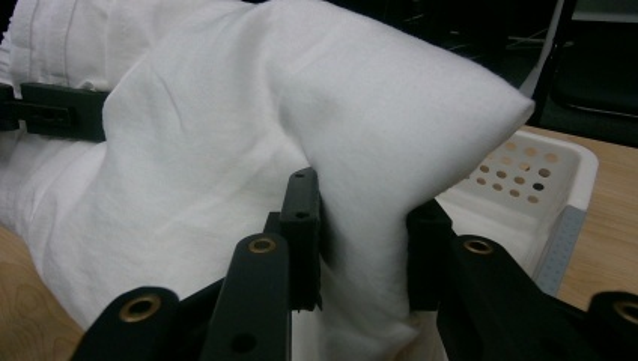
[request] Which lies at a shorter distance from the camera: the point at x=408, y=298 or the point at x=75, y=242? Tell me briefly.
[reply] The point at x=408, y=298 is the nearer one.
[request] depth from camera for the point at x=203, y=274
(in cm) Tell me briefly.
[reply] 10 cm or so.
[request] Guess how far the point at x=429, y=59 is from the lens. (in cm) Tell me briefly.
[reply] About 8 cm from the camera.
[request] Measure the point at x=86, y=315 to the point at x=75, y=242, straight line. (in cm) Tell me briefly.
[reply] Around 3 cm.
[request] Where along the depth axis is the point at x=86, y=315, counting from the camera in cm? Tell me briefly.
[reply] Its depth is about 13 cm.
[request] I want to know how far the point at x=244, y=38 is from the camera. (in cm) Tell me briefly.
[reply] Around 10 cm.
